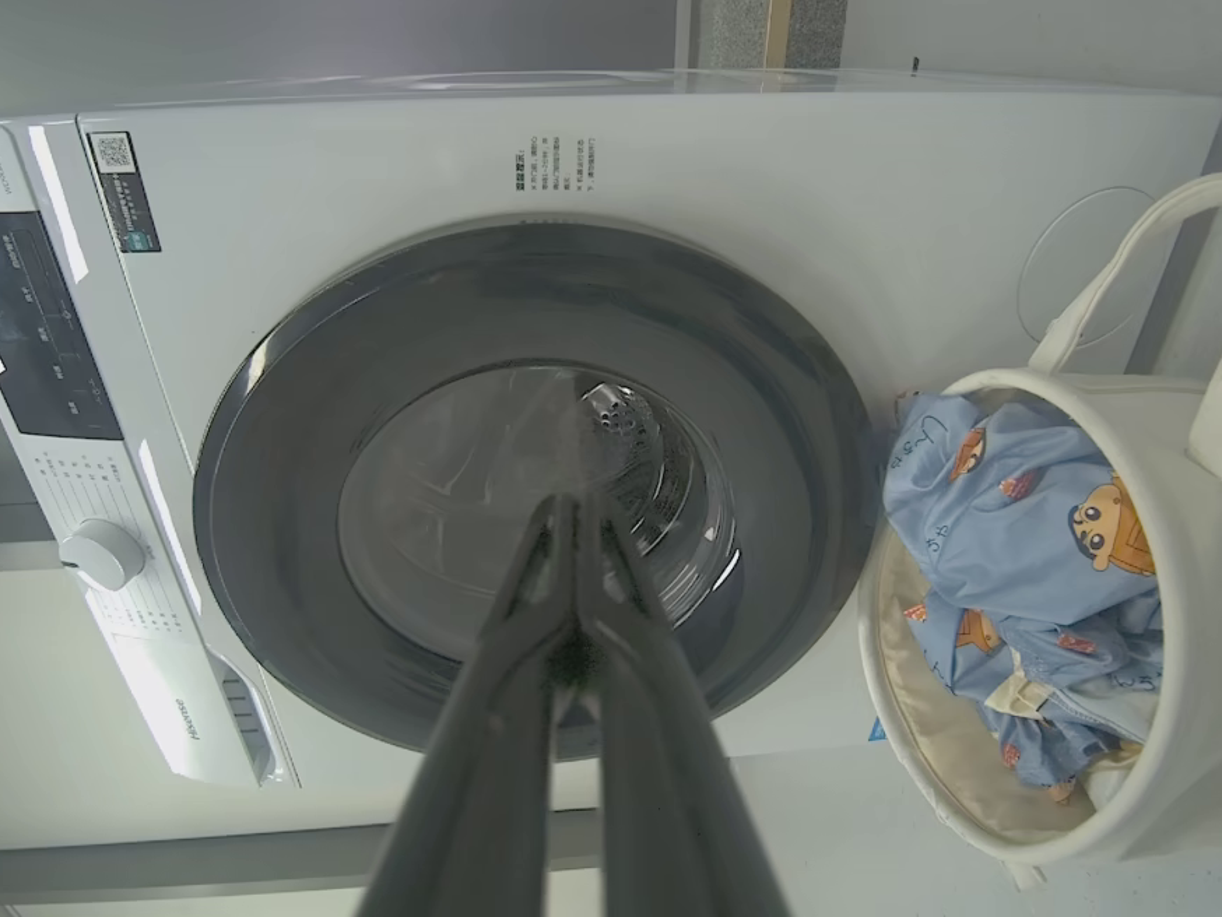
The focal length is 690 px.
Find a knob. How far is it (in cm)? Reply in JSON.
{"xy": [102, 551], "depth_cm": 48.2}
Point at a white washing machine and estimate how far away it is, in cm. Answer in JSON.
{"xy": [357, 306], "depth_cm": 37.1}
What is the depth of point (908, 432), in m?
0.450
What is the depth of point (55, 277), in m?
0.393
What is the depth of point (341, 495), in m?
0.473
